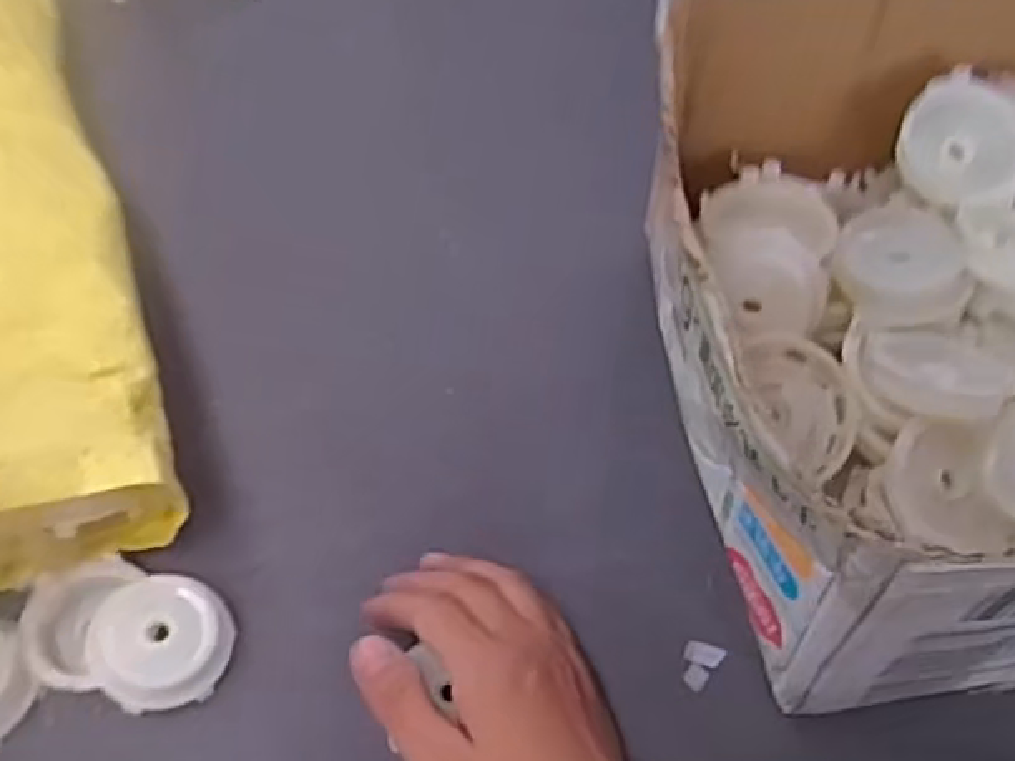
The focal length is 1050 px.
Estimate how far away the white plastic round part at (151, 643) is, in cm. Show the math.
Opposite edges: (83, 641), (235, 641)
Actual size ≈ 6.0 cm
Size in pixels = 235 - 83 = 152 px
Depth = focal length × actual size / size in pixels = 1050 × 6.0 / 152 = 41.4 cm
